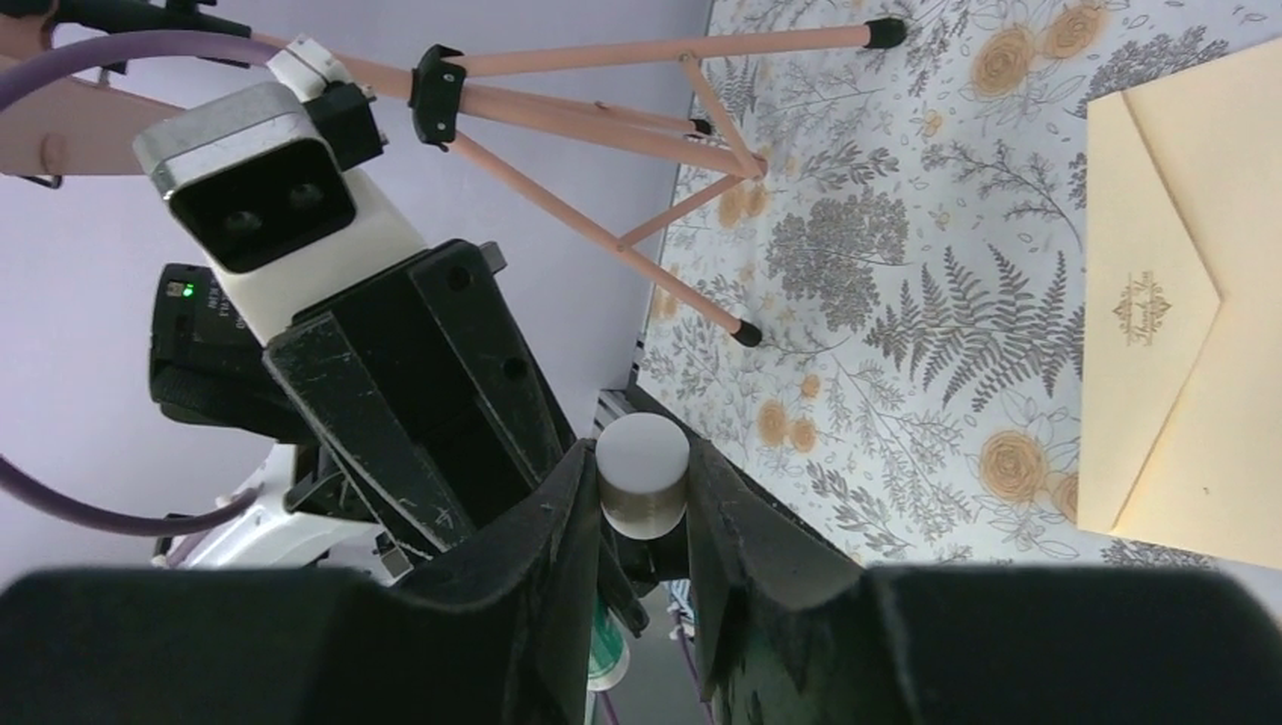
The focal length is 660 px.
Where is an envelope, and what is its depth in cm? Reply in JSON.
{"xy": [1181, 381], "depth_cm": 29.2}
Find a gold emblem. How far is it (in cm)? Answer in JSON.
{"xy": [1142, 308], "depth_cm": 30.8}
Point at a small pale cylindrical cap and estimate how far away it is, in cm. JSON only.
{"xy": [643, 444], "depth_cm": 13.6}
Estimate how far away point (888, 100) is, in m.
0.464
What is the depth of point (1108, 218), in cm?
32.4
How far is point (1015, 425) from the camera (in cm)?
36.5
